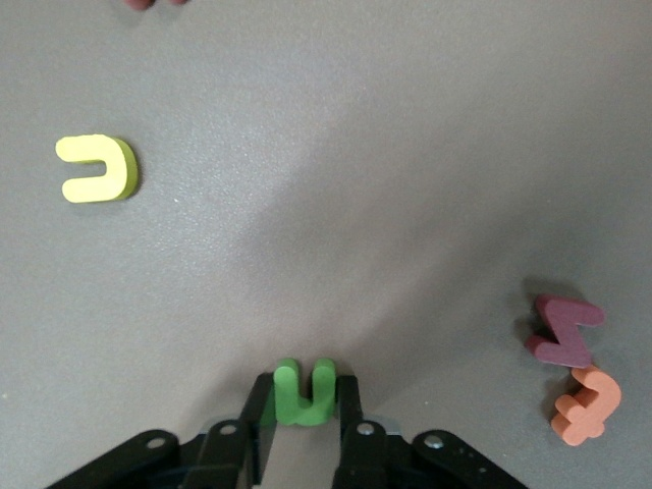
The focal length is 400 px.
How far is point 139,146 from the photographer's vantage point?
14.5cm

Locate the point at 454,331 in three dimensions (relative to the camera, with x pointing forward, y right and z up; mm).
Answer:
(152, 49, -32)

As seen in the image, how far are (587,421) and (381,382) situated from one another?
7.8cm

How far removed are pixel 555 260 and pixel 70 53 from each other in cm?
19.3

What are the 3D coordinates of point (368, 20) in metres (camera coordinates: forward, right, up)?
(0.137, 0.014, 0.080)

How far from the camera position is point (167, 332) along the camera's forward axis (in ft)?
0.505

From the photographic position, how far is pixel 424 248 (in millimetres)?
148

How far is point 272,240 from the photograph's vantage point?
0.148 m

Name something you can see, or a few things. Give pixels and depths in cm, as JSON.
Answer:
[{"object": "maroon letter", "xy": [563, 328], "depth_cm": 14.3}]

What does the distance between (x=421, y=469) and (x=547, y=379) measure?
0.079m

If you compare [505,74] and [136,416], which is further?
[136,416]

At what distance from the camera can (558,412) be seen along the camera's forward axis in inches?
6.14

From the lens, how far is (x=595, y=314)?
0.465 ft

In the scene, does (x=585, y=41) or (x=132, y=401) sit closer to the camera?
(x=585, y=41)

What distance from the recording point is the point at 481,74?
0.139m

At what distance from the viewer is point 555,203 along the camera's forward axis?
145 mm

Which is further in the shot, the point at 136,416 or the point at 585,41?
the point at 136,416

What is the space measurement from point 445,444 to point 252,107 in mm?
125
